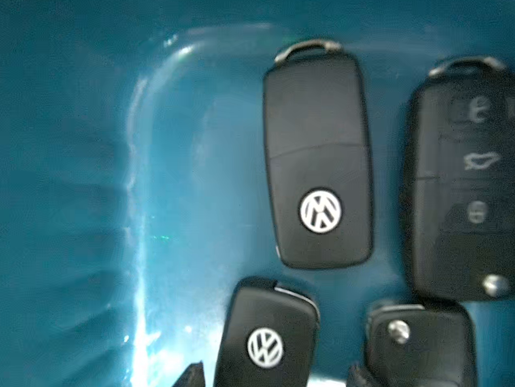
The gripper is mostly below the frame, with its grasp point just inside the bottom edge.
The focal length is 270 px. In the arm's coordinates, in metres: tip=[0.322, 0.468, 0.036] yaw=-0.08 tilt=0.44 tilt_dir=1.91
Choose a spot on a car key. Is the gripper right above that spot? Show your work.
Car key: pixel (264, 379)
Where the gripper would land: (286, 376)
Error right in the picture: about -0.007 m
Error up in the picture: about 0.001 m
Picture right, in the arm's axes = (cos(yaw), sin(yaw)) = (cos(-0.08), sin(-0.08)) = (0.997, -0.080)
Picture up, in the arm's axes = (-sin(yaw), cos(yaw)) = (0.080, 0.997)
Move = error right * picture right + error up * picture up = -0.007 * (0.997, -0.080) + 0.001 * (0.080, 0.997) = (-0.007, 0.002) m
Goal = tip + move = (0.322, 0.468) + (-0.007, 0.002) = (0.315, 0.470) m
Distance to move = sqrt((-0.007)^2 + 0.002^2) = 0.007 m
Lined up (within 0.02 m)? 0.007 < 0.02, so yes
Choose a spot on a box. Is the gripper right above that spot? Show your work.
Box: pixel (33, 186)
Where the gripper would land: (286, 376)
Error right in the picture: about -0.068 m
Error up in the picture: about 0.060 m
Picture right, in the arm's axes = (cos(yaw), sin(yaw)) = (cos(-0.08), sin(-0.08)) = (0.997, -0.080)
Picture up, in the arm's axes = (-sin(yaw), cos(yaw)) = (0.080, 0.997)
Move = error right * picture right + error up * picture up = -0.068 * (0.997, -0.080) + 0.060 * (0.080, 0.997) = (-0.063, 0.065) m
Goal = tip + move = (0.322, 0.468) + (-0.063, 0.065) = (0.259, 0.533) m
Distance to move = sqrt((-0.063)^2 + 0.065^2) = 0.091 m
Lined up (within 0.02 m)? 0.091 >= 0.02, so no
